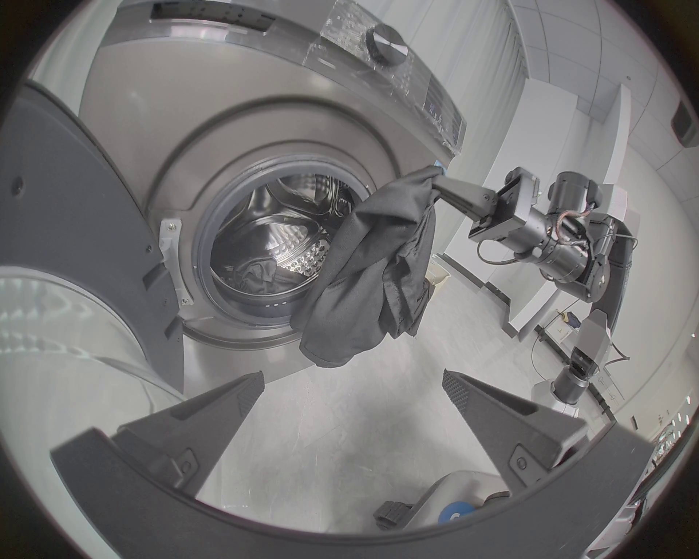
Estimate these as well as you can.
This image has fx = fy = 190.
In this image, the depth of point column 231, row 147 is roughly 0.15 m.
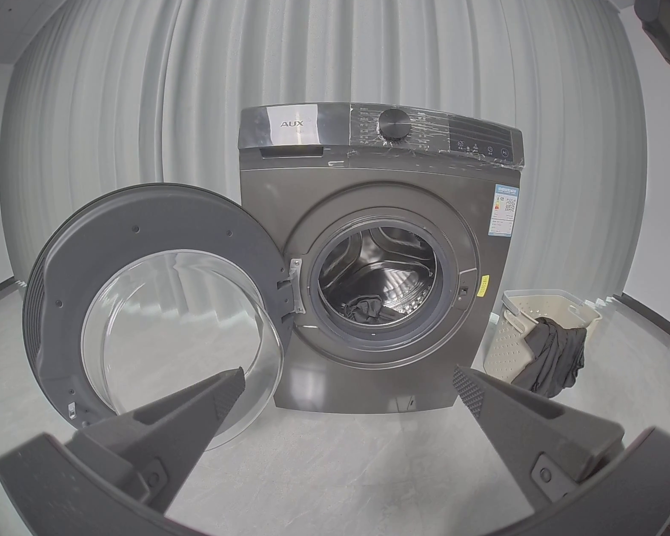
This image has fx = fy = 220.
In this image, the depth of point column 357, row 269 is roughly 0.79 m.
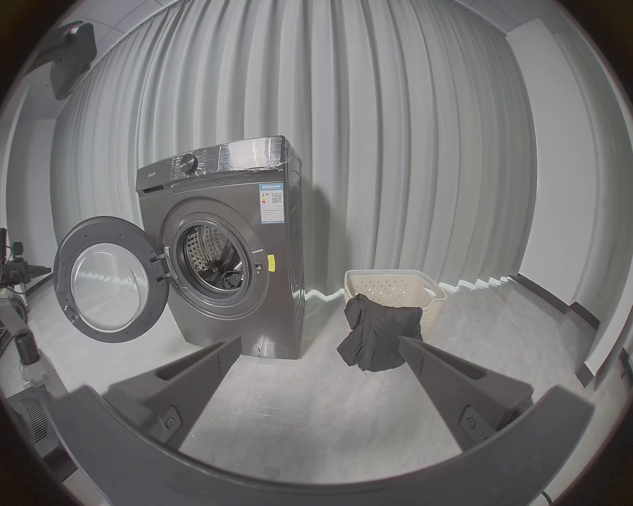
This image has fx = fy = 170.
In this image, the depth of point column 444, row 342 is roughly 0.71 m.
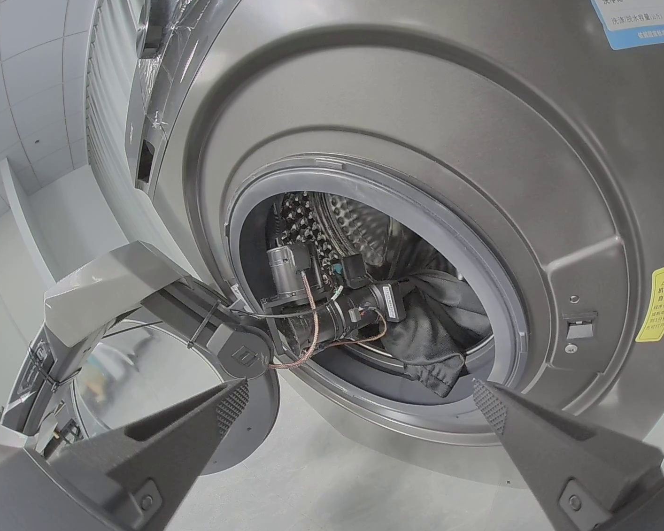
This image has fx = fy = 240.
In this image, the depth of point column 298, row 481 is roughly 0.54 m.
